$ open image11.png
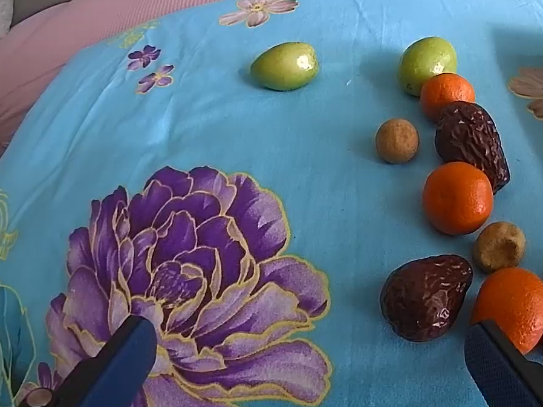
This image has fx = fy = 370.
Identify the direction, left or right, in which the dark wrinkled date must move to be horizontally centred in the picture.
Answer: Left.
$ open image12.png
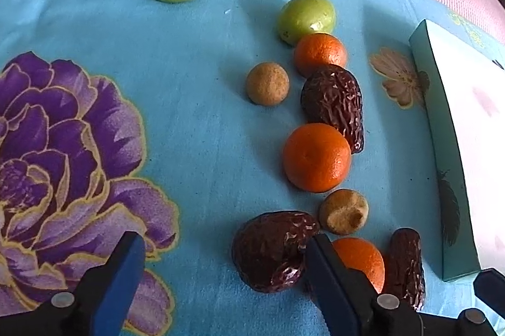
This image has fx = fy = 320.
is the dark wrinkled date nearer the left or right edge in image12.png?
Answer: Right.
